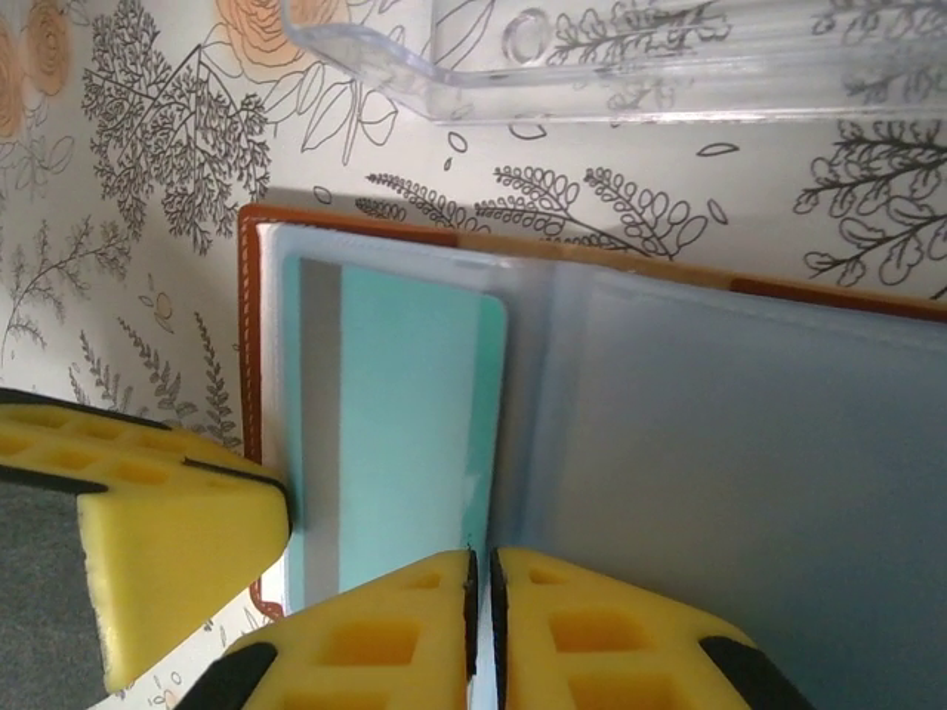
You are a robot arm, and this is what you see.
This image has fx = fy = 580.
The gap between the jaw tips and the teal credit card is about 3.8 cm.
